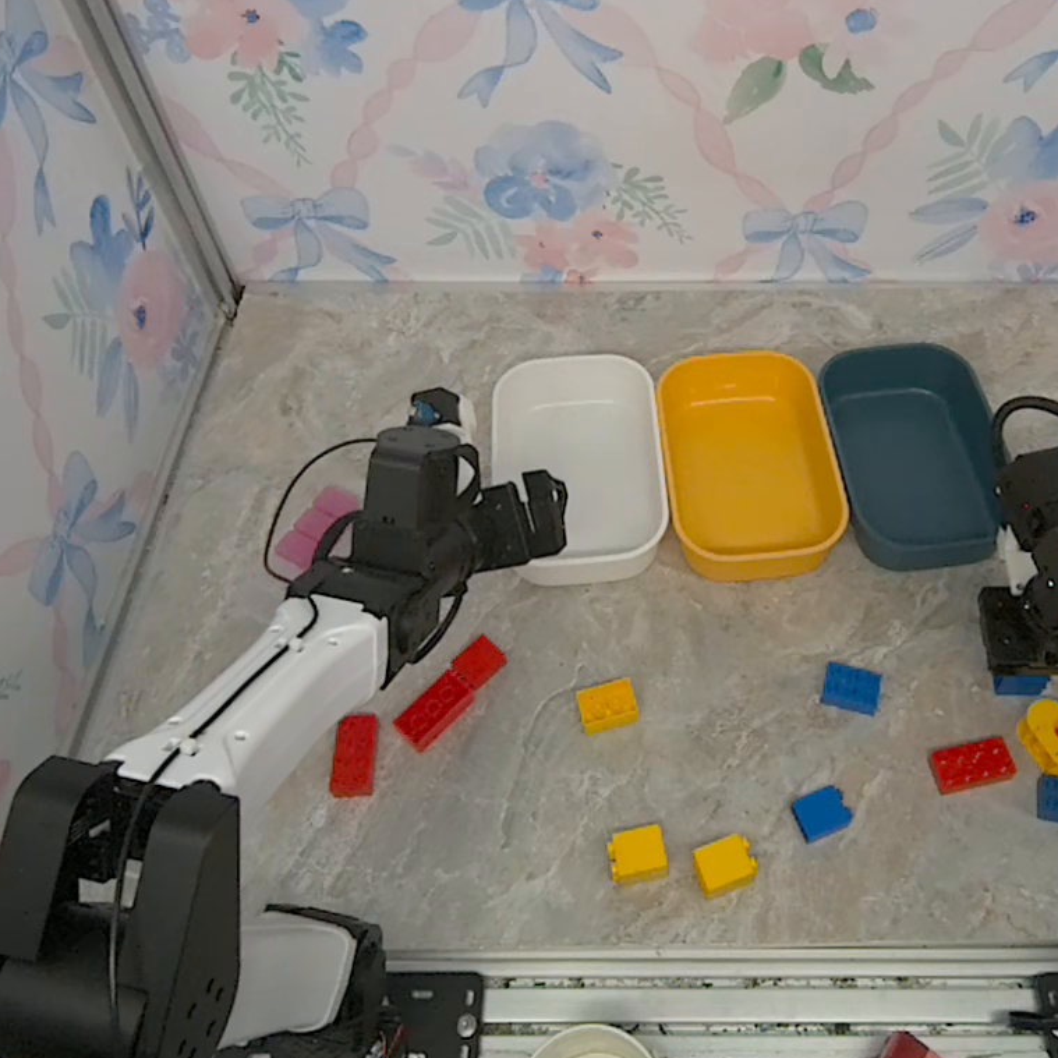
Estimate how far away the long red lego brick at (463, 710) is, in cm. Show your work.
True size ≈ 10.2 cm
Edge pixels: (420, 753), (506, 667)
Apparent size = √((506 - 420)² + (753 - 667)²) = 122 px
Focal length ≈ 1040 px
Distance = focal length · true size / apparent size = 1040 · 10.2 / 122 = 87.0 cm
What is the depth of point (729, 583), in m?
0.986
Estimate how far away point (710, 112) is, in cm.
108.5
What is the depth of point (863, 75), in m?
1.061
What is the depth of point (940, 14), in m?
1.003
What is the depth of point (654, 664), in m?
0.937
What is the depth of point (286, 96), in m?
1.067
